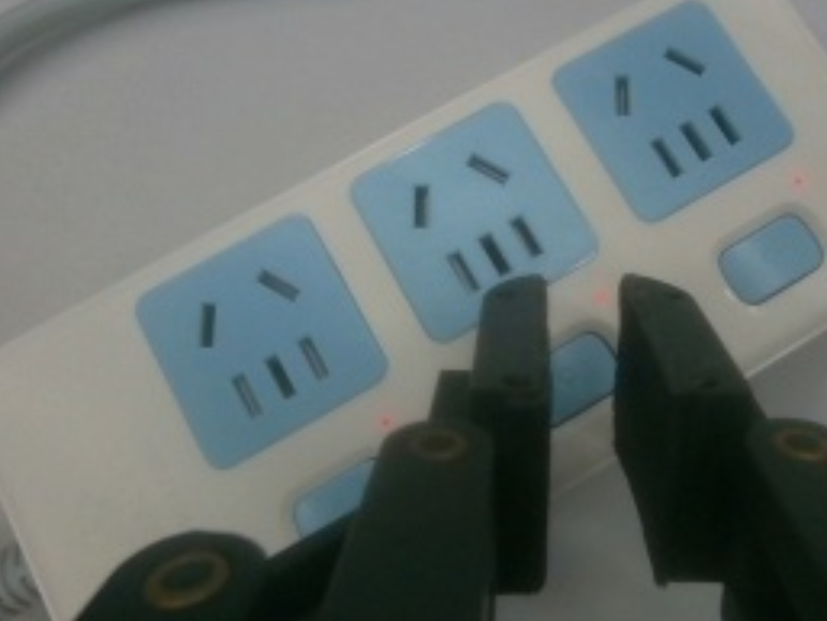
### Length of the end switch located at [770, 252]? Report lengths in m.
0.018 metres

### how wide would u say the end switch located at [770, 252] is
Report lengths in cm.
1.2 centimetres

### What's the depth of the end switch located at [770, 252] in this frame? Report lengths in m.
0.124 metres

